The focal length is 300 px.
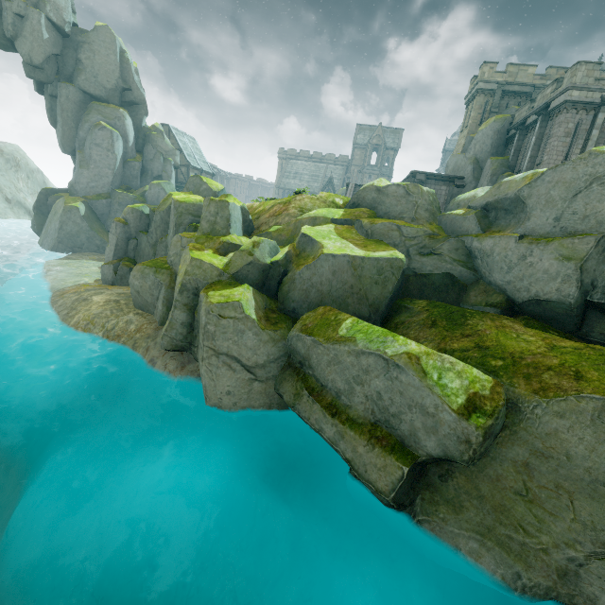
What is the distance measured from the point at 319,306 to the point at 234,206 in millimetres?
7596

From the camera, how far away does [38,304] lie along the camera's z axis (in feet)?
61.6

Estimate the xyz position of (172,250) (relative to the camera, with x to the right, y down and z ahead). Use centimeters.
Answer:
(-682, -275, 1588)

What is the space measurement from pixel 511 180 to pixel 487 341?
291 inches

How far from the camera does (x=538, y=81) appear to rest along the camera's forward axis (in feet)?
92.2

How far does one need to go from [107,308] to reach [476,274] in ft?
61.3

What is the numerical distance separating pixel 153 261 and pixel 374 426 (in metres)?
14.3

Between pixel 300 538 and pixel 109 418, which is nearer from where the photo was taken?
pixel 300 538

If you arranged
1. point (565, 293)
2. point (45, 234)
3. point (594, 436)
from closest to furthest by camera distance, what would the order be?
point (594, 436) < point (565, 293) < point (45, 234)

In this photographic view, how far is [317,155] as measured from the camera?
226ft

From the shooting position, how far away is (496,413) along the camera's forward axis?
673cm

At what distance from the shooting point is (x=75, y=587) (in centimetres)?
838

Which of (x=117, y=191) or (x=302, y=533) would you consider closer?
(x=302, y=533)

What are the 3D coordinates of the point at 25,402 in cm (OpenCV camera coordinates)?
(-1267, 455, 1381)

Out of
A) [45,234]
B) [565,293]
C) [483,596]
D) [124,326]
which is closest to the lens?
[483,596]

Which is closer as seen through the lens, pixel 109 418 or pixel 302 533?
pixel 302 533

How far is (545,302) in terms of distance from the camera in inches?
399

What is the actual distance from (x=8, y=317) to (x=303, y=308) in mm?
18837

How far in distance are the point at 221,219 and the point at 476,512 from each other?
14572mm

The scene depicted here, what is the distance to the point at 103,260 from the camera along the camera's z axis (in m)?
30.8

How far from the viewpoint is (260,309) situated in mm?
11984

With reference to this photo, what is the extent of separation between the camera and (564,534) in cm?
655

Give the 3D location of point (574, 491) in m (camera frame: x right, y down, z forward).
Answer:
(6.00, 4.16, 6.68)
